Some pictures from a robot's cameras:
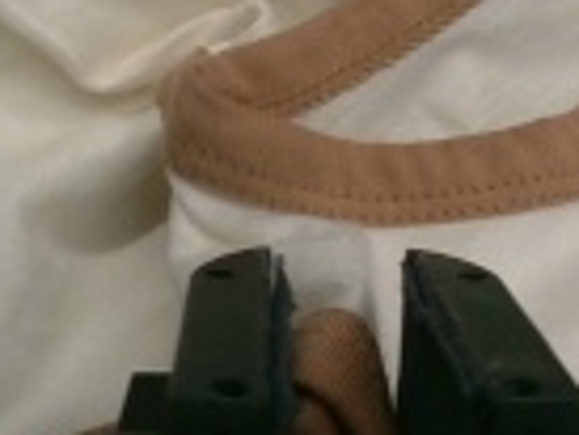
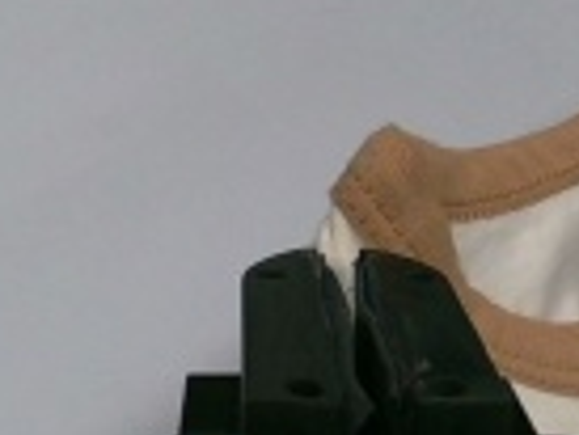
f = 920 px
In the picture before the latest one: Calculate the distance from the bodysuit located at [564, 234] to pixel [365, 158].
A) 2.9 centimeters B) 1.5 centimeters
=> A
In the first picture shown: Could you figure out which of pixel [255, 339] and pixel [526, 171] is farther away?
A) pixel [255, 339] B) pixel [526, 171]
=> B
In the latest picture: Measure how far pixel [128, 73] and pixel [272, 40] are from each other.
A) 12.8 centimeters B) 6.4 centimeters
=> B
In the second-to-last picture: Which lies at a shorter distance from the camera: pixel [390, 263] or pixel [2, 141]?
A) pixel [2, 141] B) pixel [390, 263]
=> B
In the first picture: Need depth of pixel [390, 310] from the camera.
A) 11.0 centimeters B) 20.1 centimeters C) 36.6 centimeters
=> A
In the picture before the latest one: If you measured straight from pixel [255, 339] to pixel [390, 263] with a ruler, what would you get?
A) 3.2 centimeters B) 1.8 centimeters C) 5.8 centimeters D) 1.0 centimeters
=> A
